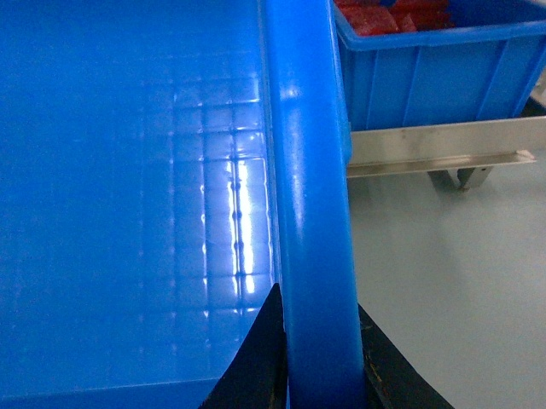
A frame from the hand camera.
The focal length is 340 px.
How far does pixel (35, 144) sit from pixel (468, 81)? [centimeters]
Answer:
Best guess: 62.8 centimeters.
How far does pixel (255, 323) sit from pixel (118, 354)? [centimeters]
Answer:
Best guess: 17.8 centimeters.
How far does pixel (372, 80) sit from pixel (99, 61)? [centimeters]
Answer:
Best guess: 43.2 centimeters.
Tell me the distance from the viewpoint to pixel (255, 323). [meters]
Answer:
Around 0.077 meters.
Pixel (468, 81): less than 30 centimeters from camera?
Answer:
no
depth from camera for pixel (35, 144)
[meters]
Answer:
About 0.248 meters.
